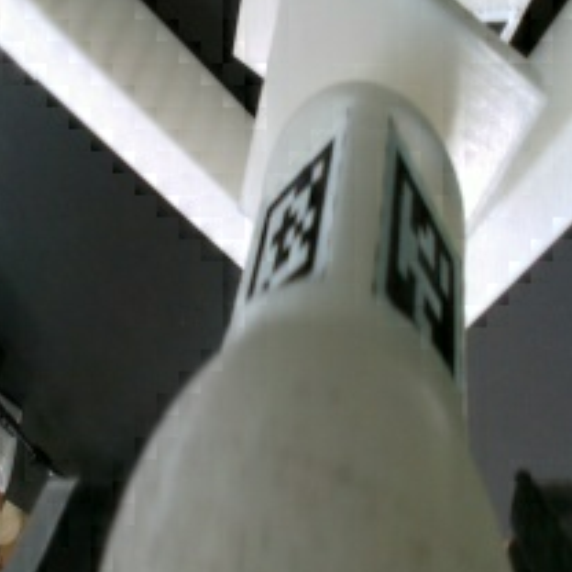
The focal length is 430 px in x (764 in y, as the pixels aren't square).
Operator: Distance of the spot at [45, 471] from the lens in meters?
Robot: Roughly 0.460 m.
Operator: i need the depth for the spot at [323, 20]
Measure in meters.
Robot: I'd say 0.108 m.
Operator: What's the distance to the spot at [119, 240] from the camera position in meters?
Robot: Approximately 0.255 m.
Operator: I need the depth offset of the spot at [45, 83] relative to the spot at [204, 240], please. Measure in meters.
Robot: Approximately -0.064 m.
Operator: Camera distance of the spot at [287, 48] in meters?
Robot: Maybe 0.118 m.
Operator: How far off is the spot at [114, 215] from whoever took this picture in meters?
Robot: Somewhere near 0.247 m.
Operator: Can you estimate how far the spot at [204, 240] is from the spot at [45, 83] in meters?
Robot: It's about 0.087 m.
